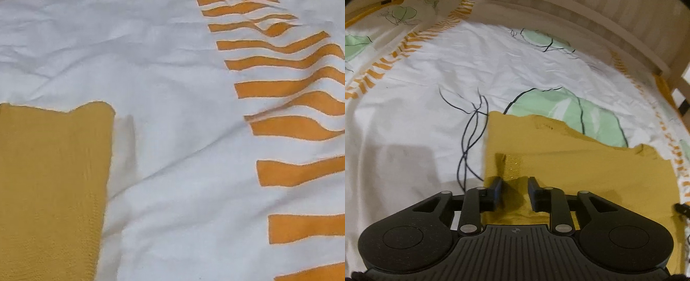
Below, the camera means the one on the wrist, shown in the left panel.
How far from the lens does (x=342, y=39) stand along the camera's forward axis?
29.9cm

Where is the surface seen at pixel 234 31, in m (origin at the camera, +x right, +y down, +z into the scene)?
(0.054, -0.094, 0.320)

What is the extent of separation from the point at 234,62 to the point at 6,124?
163 mm

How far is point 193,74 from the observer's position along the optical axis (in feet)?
0.87

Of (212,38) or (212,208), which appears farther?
(212,38)

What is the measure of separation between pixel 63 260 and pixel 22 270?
1.8cm

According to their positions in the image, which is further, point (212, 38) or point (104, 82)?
point (212, 38)

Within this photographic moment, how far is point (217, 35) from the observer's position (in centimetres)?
31.4

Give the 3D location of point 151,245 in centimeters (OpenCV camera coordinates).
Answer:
(-0.9, 4.5, 16.1)

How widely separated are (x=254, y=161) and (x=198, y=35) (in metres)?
0.15

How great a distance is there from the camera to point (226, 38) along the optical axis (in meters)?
0.31

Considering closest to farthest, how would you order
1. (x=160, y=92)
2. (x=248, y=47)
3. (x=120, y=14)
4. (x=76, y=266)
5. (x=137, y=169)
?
(x=76, y=266) < (x=137, y=169) < (x=160, y=92) < (x=248, y=47) < (x=120, y=14)

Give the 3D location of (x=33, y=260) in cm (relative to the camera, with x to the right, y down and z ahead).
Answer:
(-5.7, 4.9, 14.6)

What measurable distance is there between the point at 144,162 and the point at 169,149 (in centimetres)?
1.6

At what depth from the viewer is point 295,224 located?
0.16 metres

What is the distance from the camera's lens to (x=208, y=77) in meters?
0.26

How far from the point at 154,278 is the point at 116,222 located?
35 millimetres

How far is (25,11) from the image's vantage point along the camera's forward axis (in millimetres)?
409

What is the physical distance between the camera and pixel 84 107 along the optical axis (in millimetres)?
220

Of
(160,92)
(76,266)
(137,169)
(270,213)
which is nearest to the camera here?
(76,266)

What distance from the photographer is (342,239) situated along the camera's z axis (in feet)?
0.51

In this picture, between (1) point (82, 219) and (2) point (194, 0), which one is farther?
(2) point (194, 0)

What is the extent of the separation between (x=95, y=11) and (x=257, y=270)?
0.31m
